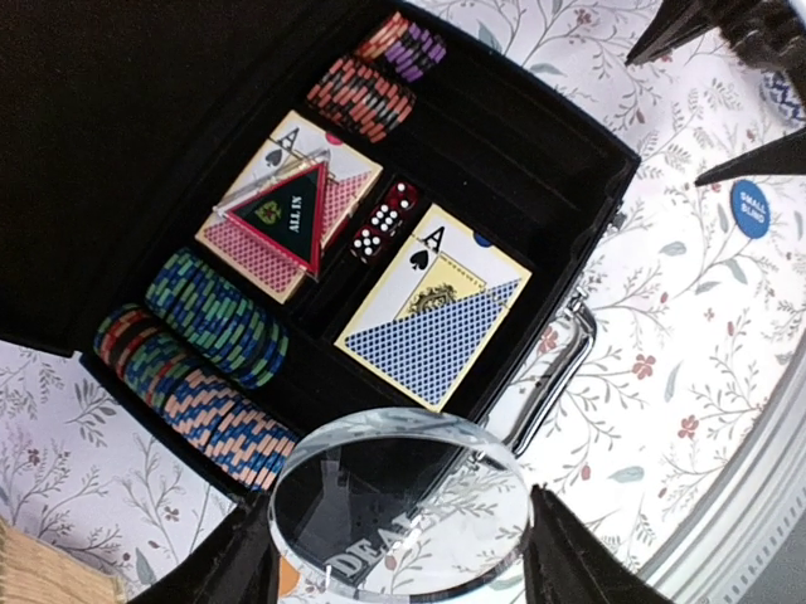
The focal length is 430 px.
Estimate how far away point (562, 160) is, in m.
0.25
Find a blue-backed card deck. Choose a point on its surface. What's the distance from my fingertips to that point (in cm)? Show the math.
Where the fingertips would meet: pixel (400, 513), depth ≈ 9.4 cm
Blue-backed card deck: pixel (441, 301), depth ≈ 21.8 cm
Ahead = object depth - fingertip depth = 21.8 - 9.4 = 12.4 cm
Right of the fingertips ≈ 2.1 cm
Down from the fingertips ≈ -4.9 cm
Straight-line distance = √(ahead² + right² + down²) = √(12.4² + 2.1² + (-4.9)²) = 13.5 cm
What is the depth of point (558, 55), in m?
0.26
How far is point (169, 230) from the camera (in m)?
0.20
